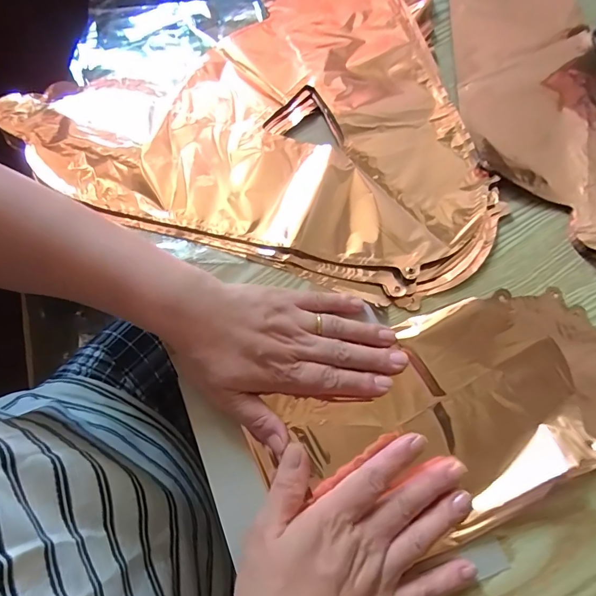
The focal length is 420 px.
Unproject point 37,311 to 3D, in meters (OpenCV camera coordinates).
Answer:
(-0.549, 0.028, 0.847)

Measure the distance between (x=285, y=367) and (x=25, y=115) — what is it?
341 mm

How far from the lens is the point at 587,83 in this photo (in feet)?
1.351

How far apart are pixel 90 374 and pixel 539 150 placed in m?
0.514

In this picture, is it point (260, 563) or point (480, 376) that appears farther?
point (480, 376)

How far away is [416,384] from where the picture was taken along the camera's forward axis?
1.033 ft

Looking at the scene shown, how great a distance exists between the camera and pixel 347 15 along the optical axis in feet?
1.415

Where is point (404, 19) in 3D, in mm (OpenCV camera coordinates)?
(108, -286, 432)

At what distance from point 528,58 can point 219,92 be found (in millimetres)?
305

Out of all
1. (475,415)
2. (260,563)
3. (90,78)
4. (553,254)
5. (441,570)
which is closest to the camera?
(260,563)

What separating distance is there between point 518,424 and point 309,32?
1.320 ft

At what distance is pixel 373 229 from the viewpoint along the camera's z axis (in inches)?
13.77

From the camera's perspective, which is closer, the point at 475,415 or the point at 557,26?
the point at 475,415

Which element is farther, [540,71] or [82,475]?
[540,71]

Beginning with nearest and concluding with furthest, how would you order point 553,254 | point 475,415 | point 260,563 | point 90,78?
point 260,563
point 475,415
point 553,254
point 90,78

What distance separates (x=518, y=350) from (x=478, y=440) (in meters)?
0.072

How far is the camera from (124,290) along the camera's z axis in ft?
0.914

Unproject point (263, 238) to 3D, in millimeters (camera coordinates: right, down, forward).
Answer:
(-29, -50, 350)

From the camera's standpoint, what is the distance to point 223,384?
279 millimetres

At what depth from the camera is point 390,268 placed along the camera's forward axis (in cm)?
34.0

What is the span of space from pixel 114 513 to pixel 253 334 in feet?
0.546

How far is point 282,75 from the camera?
401mm

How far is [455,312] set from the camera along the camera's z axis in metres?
0.329
